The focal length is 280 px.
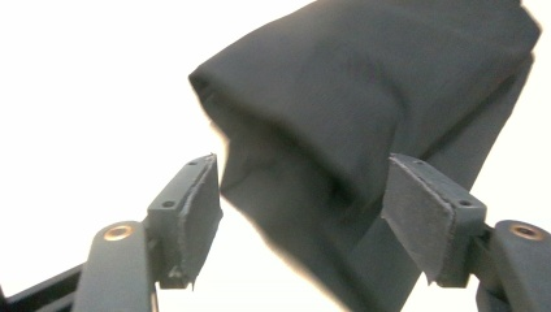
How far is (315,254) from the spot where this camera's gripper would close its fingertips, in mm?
82

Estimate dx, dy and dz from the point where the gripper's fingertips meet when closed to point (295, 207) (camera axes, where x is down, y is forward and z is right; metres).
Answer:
(0.025, 0.067, 0.003)

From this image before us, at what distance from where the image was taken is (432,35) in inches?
10.26

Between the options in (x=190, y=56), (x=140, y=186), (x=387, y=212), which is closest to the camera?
(x=387, y=212)

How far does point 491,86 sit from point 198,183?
284mm

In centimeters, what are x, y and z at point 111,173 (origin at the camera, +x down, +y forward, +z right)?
(1.1, 17.6, -10.4)

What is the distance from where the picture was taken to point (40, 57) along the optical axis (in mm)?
222

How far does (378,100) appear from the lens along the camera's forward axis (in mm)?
214

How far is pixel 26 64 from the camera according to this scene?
21.7 cm

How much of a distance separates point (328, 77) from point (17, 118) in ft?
0.715

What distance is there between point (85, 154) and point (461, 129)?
281 millimetres

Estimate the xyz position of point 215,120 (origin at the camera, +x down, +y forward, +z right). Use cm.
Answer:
(-2.6, 20.6, -4.4)

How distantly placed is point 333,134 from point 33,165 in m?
0.190

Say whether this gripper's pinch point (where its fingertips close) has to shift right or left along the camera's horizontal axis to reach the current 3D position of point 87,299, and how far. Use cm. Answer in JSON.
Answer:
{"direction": "left", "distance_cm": 4.1}

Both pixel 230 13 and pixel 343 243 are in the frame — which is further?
pixel 230 13

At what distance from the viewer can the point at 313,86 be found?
0.681 feet

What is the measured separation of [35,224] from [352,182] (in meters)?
0.185

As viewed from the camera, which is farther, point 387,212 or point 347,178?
point 347,178

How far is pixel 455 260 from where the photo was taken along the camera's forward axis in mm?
68

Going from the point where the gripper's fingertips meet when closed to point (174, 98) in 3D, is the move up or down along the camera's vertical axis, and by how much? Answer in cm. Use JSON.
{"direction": "up", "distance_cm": 5.2}

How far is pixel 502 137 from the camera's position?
23.0cm

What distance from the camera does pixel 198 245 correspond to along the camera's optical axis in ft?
0.259

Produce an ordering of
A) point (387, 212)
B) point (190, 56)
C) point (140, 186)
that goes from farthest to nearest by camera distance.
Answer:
point (190, 56), point (140, 186), point (387, 212)

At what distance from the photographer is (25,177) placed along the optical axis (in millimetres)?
167

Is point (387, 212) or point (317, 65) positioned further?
point (317, 65)

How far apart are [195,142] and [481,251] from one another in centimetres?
17.2

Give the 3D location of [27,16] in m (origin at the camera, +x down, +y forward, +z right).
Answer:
(-0.124, 0.249, -0.220)
